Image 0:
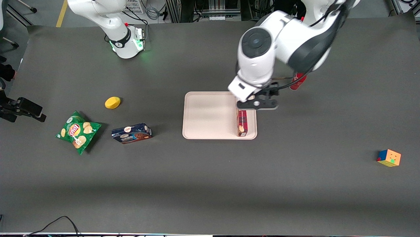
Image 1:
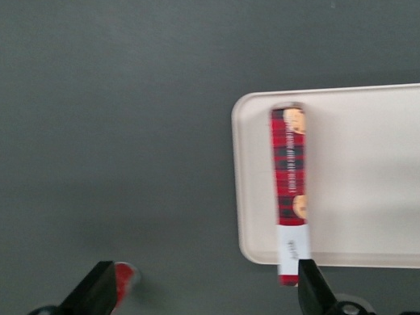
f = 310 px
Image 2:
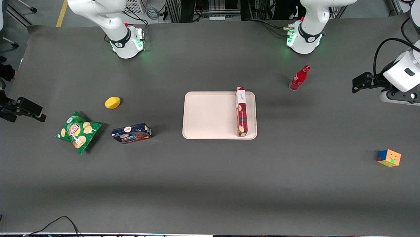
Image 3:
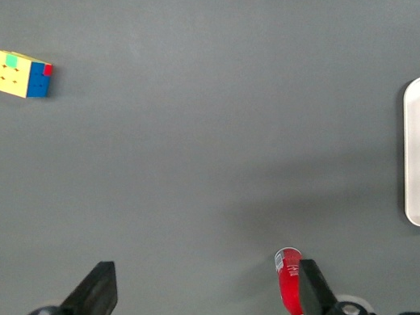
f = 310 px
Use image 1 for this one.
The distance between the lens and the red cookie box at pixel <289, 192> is 38.4 centimetres.
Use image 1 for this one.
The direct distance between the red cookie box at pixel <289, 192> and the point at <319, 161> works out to 8.7 centimetres.
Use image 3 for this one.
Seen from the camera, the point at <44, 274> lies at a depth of 61.7 centimetres.
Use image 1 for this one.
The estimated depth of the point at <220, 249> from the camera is 50.2 centimetres.
